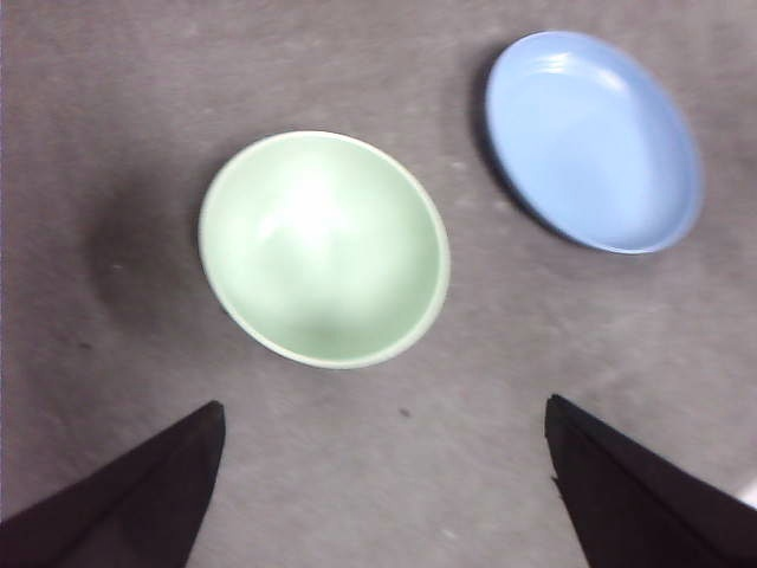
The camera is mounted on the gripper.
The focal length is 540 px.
gripper move toward the plate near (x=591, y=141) = Right: 17.3 cm, up: 2.5 cm, forward: 36.8 cm.
the bowl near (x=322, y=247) along-axis offset from fingertips = 23.1 cm.
the bowl left/right from fingers = Left: 4.3 cm.
